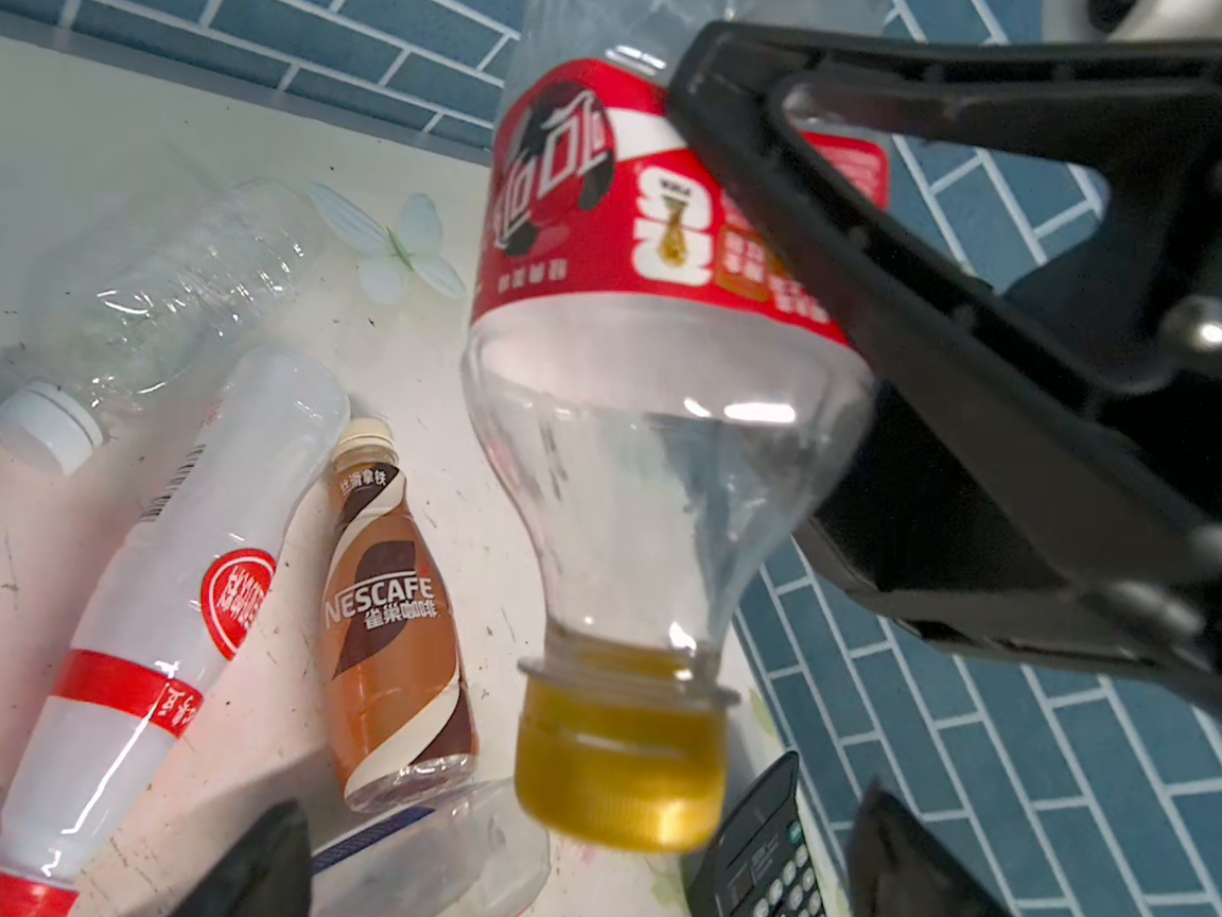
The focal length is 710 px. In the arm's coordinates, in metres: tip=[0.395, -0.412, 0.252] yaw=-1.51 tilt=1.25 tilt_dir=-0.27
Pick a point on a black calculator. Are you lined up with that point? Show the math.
Black calculator: pixel (770, 896)
Where the gripper would land if lowered vertically: (570, 827)
Error right in the picture ~ 0.382 m
Error up in the picture ~ 0.028 m, ignoring height (the point only appears below the landing spot because of the viewpoint)
Picture right, in the arm's axes = (cos(yaw), sin(yaw)) = (cos(-1.51), sin(-1.51)) = (0.061, -0.998)
Picture up, in the arm's axes = (-sin(yaw), cos(yaw)) = (0.998, 0.061)
Move = error right * picture right + error up * picture up = 0.382 * (0.061, -0.998) + 0.028 * (0.998, 0.061) = (0.051, -0.380) m
New position = tip + move = (0.395, -0.412) + (0.051, -0.380) = (0.446, -0.792) m
Distance to move = sqrt(0.051**2 + (-0.380)**2) = 0.383 m
Lined up (within 0.02 m)? 0.383 >= 0.02, so no
